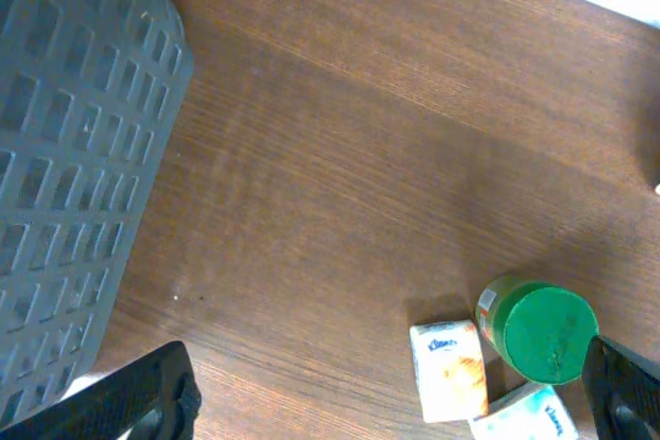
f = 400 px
Along the gripper's forward direction, how far do the fingertips have left to the dark grey basket at (72, 183) (centimetres)? Return JSON.
Answer: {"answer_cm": 14.8}
left/right distance from the fingertips to the dark grey basket at (72, 183)
(Unit: centimetres) Return JSON. Use signs: + is right.
Answer: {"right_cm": -18.9}
